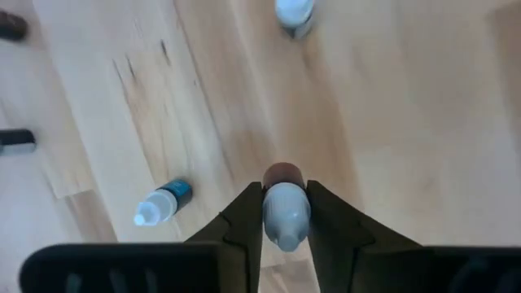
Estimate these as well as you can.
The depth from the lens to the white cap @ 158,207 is 5.5 inches.
